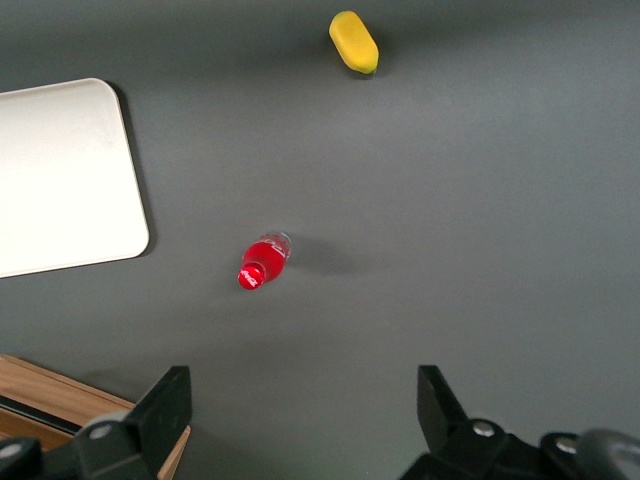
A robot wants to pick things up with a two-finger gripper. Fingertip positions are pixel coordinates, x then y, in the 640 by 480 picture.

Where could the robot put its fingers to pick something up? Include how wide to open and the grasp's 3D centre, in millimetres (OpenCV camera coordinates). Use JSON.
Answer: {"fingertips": [[224, 271], [288, 273]], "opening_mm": 74, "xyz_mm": [-79, 37, 447]}

